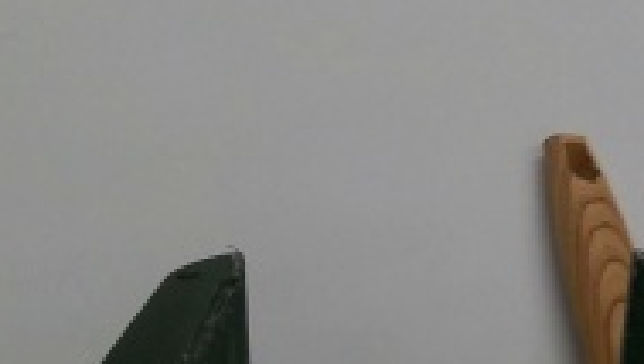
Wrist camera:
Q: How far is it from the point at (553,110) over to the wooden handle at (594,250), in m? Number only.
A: 0.088
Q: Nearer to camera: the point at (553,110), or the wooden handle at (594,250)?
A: wooden handle at (594,250)
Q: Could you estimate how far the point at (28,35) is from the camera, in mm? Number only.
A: 303
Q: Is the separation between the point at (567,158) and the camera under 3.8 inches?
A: no
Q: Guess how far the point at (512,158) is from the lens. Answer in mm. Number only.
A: 256
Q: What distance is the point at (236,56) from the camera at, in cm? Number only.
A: 29.6
